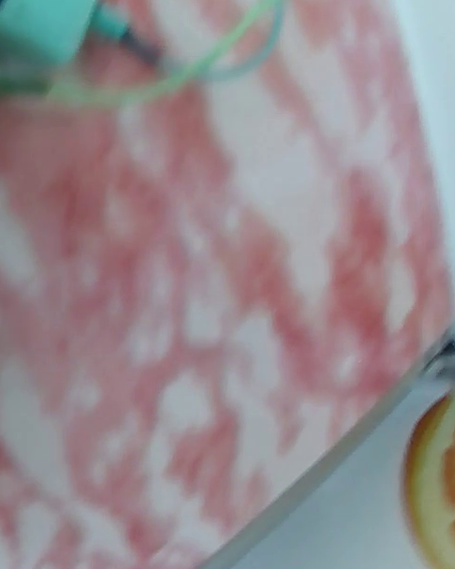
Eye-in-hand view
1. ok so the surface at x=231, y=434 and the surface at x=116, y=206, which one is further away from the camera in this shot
The more distant is the surface at x=231, y=434.
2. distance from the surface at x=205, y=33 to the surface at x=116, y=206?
That's roughly 3.7 inches.
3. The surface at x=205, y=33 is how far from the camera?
10.4 inches, roughly.
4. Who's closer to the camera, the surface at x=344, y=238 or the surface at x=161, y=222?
That's the surface at x=161, y=222.
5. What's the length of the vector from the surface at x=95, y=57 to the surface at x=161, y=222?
Around 2.8 inches.
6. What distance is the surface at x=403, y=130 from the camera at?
Estimated at 15.4 inches.
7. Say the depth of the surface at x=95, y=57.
About 8.9 inches.
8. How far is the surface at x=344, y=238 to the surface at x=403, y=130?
I'd say 4.1 inches.
